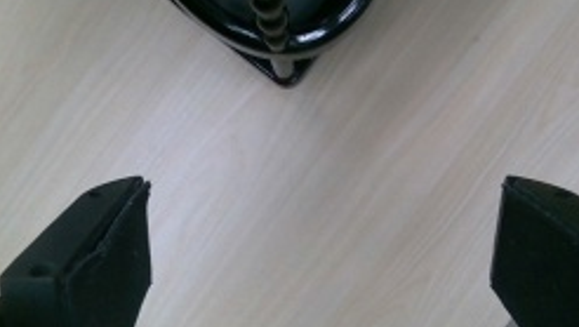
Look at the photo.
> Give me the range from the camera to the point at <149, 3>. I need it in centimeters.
Somewhere near 39.6 cm.
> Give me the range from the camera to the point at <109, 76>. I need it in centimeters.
Somewhere near 39.7 cm.
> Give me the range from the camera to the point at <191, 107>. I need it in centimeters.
Somewhere near 39.6 cm.
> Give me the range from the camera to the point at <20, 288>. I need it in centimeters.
Somewhere near 6.2 cm.
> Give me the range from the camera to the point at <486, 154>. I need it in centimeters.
Somewhere near 39.2 cm.
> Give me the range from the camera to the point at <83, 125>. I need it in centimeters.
Somewhere near 39.7 cm.
